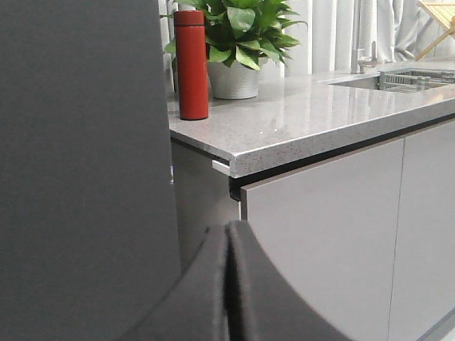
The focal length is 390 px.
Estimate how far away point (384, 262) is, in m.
1.02
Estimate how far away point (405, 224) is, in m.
1.05
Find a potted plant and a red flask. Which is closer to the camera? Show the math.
Potted plant: at (234, 30), depth ~ 100.3 cm
Red flask: at (191, 64), depth ~ 87.5 cm
Comparison: 87.5 < 100.3
Closer to the camera: red flask
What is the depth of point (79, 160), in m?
0.47
